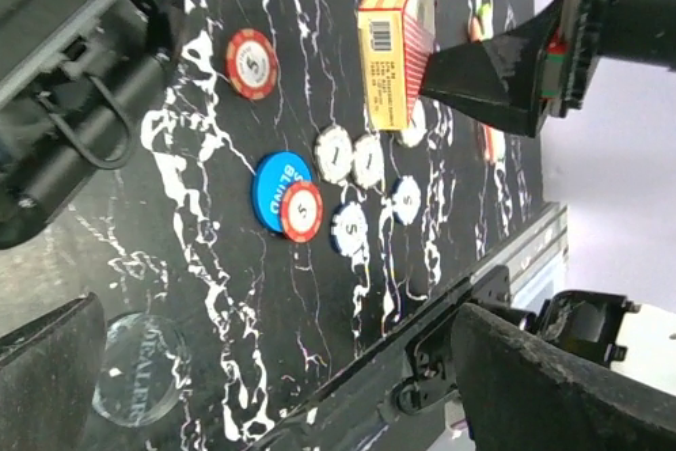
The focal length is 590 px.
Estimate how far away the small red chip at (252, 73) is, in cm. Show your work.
True size: about 4.0 cm
Endpoints: (252, 30), (252, 99)
Apparent size = 99 - 30 = 69 px
Depth = focal length * true size / apparent size = 590 * 4.0 / 69 = 34.2 cm
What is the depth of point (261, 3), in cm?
34.8
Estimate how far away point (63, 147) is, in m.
0.244
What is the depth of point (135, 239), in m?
0.299
